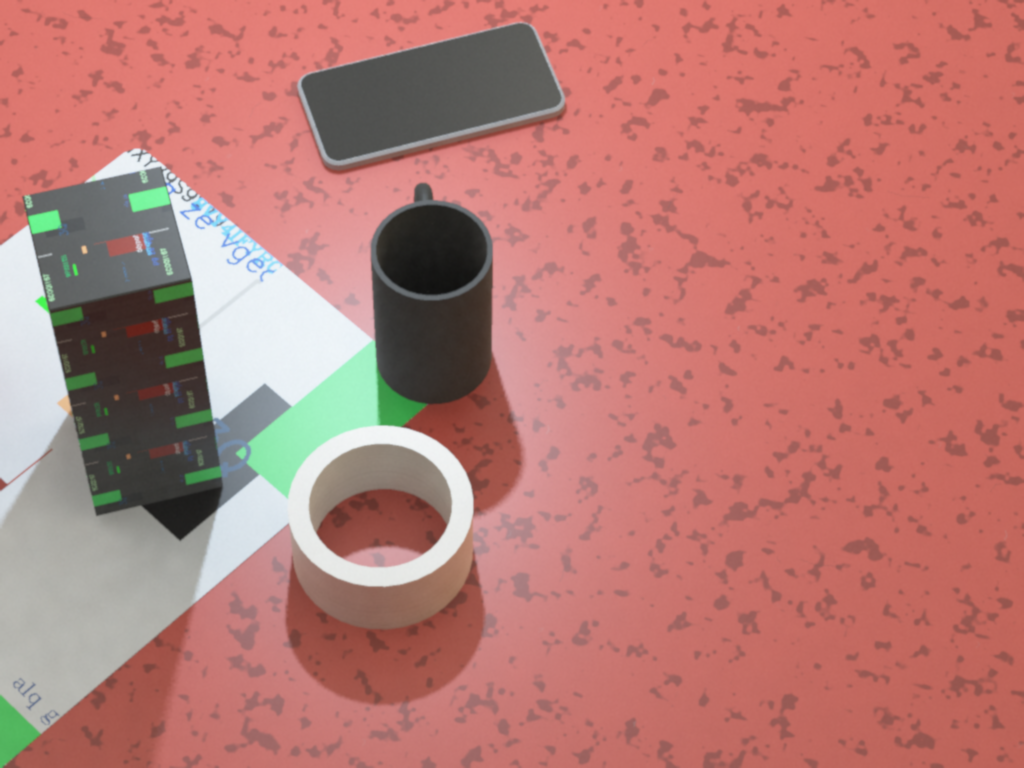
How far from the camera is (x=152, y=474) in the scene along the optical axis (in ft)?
4.810

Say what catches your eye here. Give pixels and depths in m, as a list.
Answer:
- phone (430, 95): 1.638 m

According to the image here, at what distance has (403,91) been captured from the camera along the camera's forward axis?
1.639 metres

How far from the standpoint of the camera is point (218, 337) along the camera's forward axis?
5.087 feet

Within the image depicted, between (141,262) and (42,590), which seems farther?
(42,590)

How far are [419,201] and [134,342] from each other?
0.197 m

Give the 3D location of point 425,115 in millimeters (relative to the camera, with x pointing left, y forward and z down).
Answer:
(52, 1630, -161)

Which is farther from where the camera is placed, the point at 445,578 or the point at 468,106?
the point at 468,106

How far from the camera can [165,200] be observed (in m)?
1.354

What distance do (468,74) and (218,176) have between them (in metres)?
0.164

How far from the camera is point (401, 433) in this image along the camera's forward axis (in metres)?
1.461

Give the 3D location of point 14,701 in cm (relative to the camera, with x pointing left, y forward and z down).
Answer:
(26.0, 142.5, 16.6)

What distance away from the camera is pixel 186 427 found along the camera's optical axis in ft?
4.716

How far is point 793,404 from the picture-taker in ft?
5.027

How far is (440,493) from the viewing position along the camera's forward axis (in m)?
1.470

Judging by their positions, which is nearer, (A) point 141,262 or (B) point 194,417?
(A) point 141,262

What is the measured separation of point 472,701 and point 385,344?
207 mm

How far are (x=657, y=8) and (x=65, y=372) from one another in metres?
0.505
